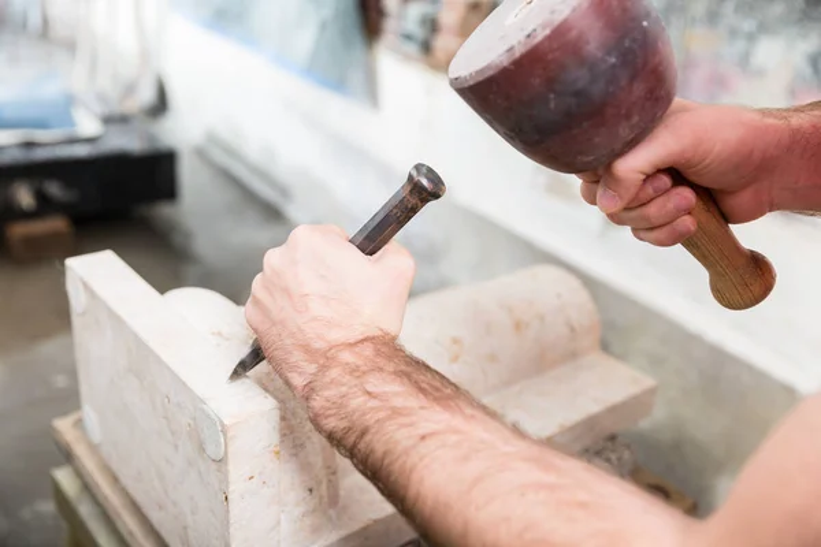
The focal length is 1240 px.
> For this image, determine the depth of the wooden mallet handle. Reply in plain English.
32.4 inches or so.
> Judge whether the surface at 219,464 lies more than 44 inches away from the camera.
No
> Find the depth of the surface at 85,281. Reply in plain English.
It's 35.5 inches away.
